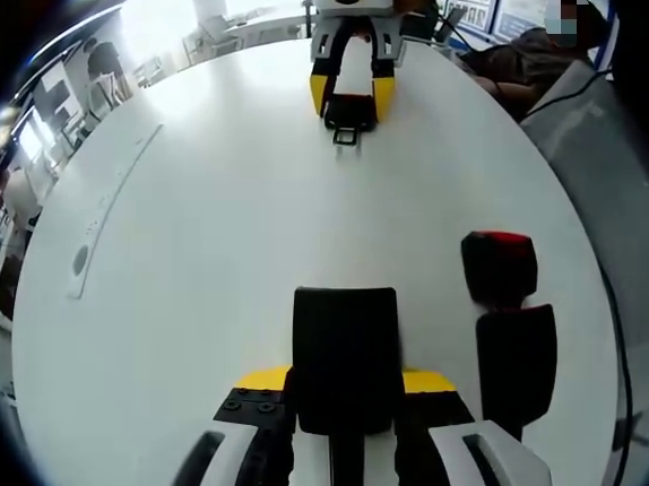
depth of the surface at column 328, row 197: 183 mm
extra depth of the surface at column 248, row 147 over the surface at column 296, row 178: 31 mm
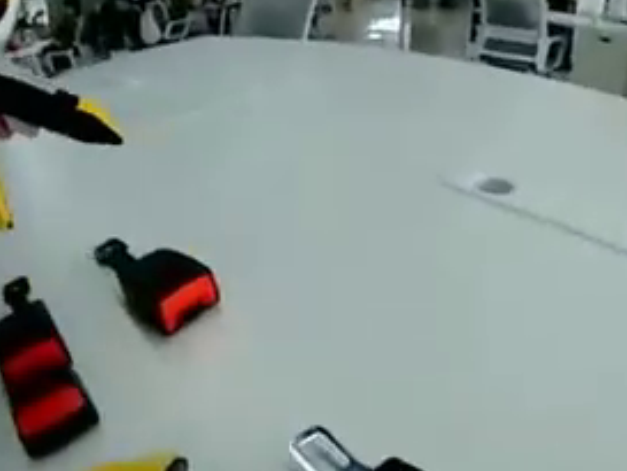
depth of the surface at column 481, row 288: 325 mm
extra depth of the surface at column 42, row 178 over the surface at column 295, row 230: 186 mm
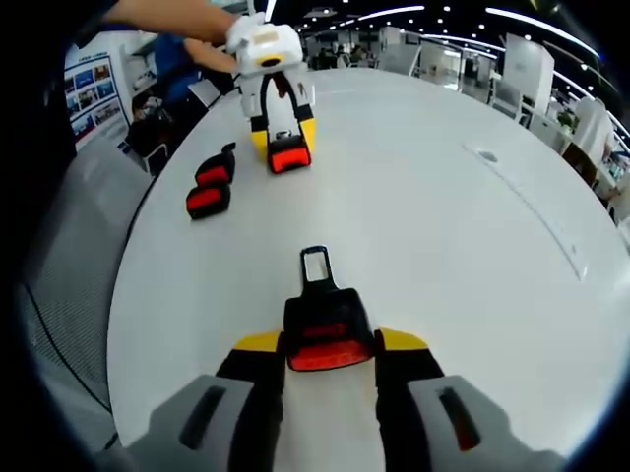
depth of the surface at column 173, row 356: 118 mm
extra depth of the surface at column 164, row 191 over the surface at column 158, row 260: 98 mm
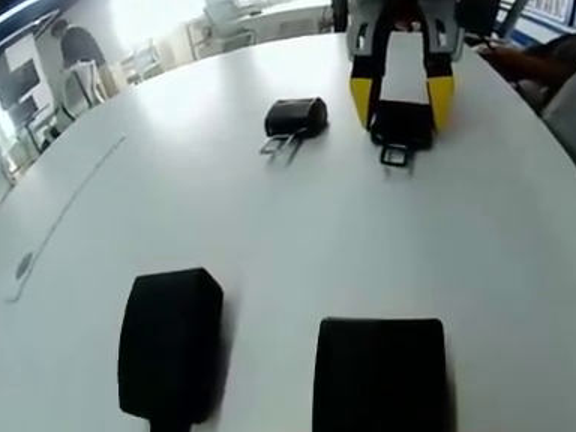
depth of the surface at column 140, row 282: 164 mm
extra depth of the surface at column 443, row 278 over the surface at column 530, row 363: 48 mm
